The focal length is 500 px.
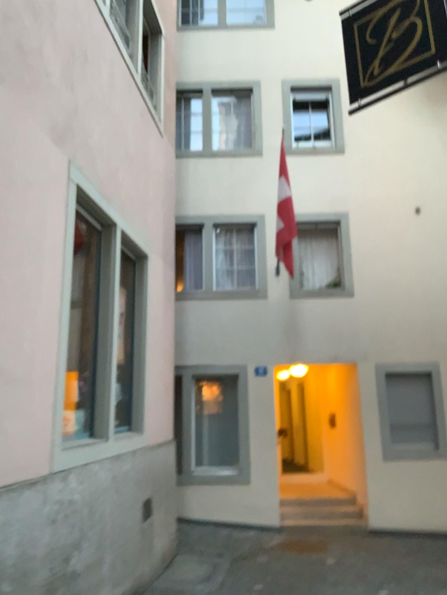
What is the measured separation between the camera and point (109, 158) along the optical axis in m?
4.92

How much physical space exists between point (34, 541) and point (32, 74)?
2.97 m

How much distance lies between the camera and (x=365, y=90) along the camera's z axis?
2.45 meters

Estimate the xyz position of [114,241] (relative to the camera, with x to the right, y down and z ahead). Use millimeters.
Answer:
(-1052, -480, 4883)

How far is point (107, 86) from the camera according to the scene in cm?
499

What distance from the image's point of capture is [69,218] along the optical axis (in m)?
3.81

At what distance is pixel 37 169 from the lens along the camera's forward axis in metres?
3.36

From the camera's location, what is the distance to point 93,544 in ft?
13.0

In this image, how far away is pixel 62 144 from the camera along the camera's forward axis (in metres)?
3.81

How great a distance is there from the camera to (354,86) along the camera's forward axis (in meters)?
2.46

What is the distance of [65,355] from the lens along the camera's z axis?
14.6 ft

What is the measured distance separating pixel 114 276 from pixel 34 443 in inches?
77.6

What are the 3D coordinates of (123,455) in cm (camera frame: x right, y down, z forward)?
(-94, 156, 478)

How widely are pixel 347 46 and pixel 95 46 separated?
2.93 meters

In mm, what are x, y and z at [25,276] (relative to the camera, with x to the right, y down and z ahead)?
(-1237, -91, 3164)

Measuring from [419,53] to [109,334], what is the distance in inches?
136
